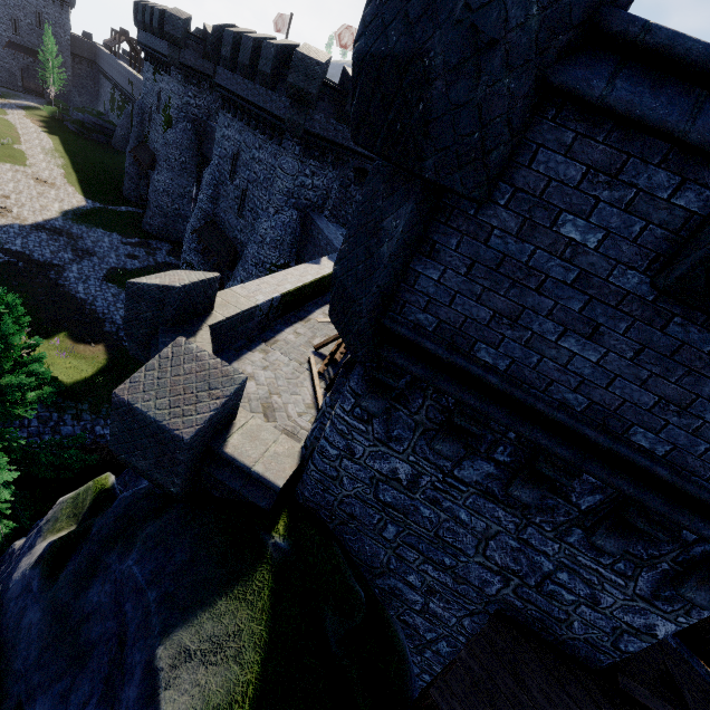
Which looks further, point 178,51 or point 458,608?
point 178,51

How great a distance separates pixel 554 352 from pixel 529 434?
91 cm

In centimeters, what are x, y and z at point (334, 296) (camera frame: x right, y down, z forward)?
(-23, -66, 403)

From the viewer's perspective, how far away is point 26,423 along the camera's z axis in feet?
46.6

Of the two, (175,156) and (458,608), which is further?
(175,156)

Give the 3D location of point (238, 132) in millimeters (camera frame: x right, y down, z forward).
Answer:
(-7195, -13710, 22024)

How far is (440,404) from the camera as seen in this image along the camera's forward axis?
419 cm

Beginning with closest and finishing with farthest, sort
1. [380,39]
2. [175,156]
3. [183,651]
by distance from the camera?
[380,39] < [183,651] < [175,156]

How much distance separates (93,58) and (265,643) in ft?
300

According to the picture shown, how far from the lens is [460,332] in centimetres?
329

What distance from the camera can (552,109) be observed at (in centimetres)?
248

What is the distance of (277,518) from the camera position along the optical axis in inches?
215

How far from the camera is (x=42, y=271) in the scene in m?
23.9

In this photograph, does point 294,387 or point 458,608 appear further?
point 294,387

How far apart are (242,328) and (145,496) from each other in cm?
458

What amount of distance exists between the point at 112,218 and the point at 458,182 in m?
41.1

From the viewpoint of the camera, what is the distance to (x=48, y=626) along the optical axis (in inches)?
234

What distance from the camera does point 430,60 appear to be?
2120 mm

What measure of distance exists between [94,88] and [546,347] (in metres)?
92.5

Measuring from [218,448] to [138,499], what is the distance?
8.38ft

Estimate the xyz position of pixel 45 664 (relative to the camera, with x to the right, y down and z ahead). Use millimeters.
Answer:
(-4933, 4936, 5683)

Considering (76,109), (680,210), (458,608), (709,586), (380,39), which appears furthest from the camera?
(76,109)

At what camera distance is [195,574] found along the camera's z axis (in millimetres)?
5189
